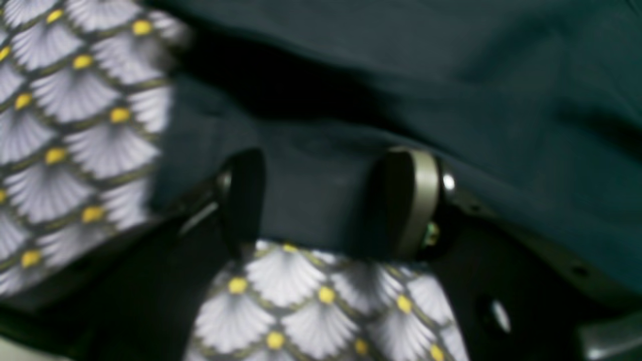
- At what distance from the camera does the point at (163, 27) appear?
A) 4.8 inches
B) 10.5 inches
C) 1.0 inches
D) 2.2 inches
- A) 4.8 inches
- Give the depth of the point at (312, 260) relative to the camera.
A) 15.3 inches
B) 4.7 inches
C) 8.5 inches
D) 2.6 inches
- B) 4.7 inches
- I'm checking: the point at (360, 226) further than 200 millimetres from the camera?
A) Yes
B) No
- B) No
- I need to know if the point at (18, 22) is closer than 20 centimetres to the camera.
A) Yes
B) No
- A) Yes
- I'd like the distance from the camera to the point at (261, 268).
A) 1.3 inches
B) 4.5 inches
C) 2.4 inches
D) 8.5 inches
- B) 4.5 inches
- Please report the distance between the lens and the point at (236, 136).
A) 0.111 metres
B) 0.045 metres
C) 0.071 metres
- A) 0.111 metres
